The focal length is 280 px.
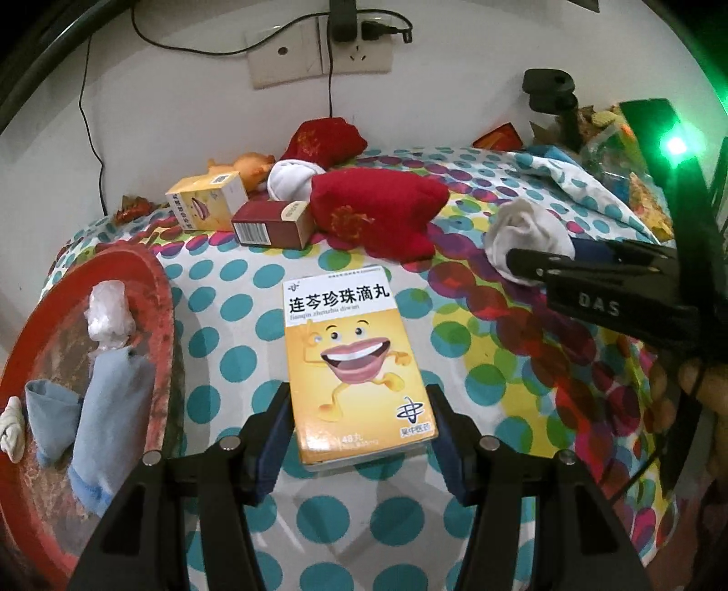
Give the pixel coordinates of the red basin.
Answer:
(150, 282)

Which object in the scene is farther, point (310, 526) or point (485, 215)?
point (485, 215)

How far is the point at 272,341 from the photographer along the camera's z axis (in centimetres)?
16.0

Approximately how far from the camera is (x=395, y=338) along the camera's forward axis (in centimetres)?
11.1

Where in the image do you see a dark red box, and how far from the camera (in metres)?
(273, 225), 0.193 metres

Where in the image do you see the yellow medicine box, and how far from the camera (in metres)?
[357, 364], 0.104 metres

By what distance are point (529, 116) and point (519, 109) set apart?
0.087 feet

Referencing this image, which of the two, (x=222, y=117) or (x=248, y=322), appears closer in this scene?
(x=248, y=322)

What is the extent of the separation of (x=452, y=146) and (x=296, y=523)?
0.450 meters

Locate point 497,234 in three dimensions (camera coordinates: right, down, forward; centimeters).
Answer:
(9.6, -5.5, 17.2)

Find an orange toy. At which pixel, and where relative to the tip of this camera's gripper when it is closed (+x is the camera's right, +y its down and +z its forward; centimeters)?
(253, 166), offset (-11.2, -18.9, 11.9)

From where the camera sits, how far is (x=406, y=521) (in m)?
0.098

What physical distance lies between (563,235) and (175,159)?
43.2 centimetres

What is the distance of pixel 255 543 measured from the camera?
0.091 meters

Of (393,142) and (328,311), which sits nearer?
(328,311)

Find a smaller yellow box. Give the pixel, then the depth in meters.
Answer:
(205,200), 0.208 meters

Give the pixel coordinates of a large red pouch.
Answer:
(382,214)

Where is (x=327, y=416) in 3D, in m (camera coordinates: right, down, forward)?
(-0.011, 0.036, 0.092)

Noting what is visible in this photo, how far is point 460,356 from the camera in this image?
147 mm

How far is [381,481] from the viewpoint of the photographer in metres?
0.111

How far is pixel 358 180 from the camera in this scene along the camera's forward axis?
169 mm

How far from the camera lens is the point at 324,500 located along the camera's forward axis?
0.106 metres

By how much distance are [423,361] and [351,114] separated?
0.316 meters
